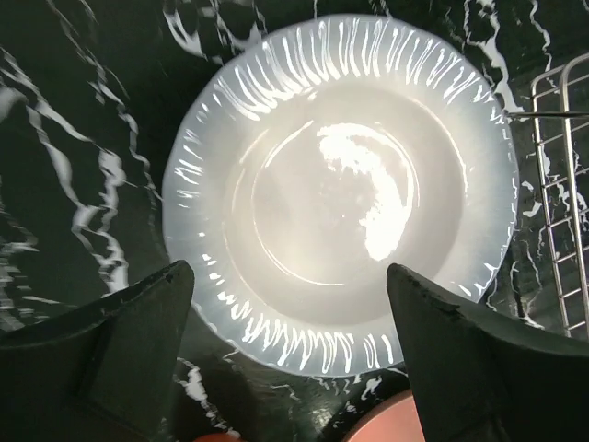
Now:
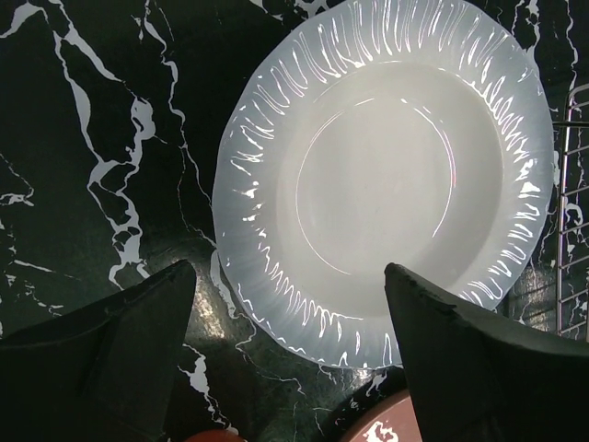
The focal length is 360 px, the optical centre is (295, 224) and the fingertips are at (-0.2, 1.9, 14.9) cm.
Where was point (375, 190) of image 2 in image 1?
[335, 205]
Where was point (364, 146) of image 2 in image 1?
[319, 167]
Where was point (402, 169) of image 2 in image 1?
[361, 185]
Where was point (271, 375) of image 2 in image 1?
[262, 382]
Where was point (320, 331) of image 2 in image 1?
[289, 343]
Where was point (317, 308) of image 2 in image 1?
[283, 323]
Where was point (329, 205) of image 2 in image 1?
[289, 224]
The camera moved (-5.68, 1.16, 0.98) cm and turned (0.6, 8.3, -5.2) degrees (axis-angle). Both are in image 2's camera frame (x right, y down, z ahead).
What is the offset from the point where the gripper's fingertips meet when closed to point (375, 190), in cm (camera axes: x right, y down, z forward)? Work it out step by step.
In image 1: (335, 205)
Lens distortion: small
Without the rotation = (335, 205) rotated by (-0.6, -8.3, 5.2) degrees = (284, 210)
Shift in x = 284 - 375 = -91 px
Pixels from centre = 284 - 295 = -11 px
Depth = (focal length * move right - pixels from centre * move ahead) / shift = (360 * (-5.68) - (-11) * 0.98) / (-91) = (-2044.8 - (-10.78)) / (-91) = -2034.02 / (-91) = 22.4 cm
Right of the camera = (x - centre x) * depth / focal length = (375 - 295) * 22.4 / 360 = 5.0 cm
Down from the camera = (y - centre y) * depth / focal length = (190 - 224) * 22.4 / 360 = -2.1 cm
Offset = (right, down, depth) - fingertips = (5.0, -2.1, 22.4) - (-0.2, 1.9, 14.9) = (5.2, -4.0, 7.5) cm
Between the fingers? no
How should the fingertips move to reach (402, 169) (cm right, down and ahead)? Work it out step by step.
In image 1: (361, 185)
Lens distortion: small
Without the rotation = (361, 185) rotated by (-0.6, -8.3, 5.2) degrees = (311, 193)
Shift in x = 311 - 402 = -91 px
Pixels from centre = 311 - 295 = 16 px
Depth = (focal length * move right - pixels from centre * move ahead) / shift = (360 * (-5.68) - 16 * 0.98) / (-91) = (-2044.8 - 15.68) / (-91) = -2060.48 / (-91) = 22.6 cm
Right of the camera = (x - centre x) * depth / focal length = (402 - 295) * 22.6 / 360 = 6.7 cm
Down from the camera = (y - centre y) * depth / focal length = (169 - 224) * 22.6 / 360 = -3.5 cm
Offset = (right, down, depth) - fingertips = (6.7, -3.5, 22.6) - (-0.2, 1.9, 14.9) = (6.9, -5.4, 7.7) cm
Between the fingers? no
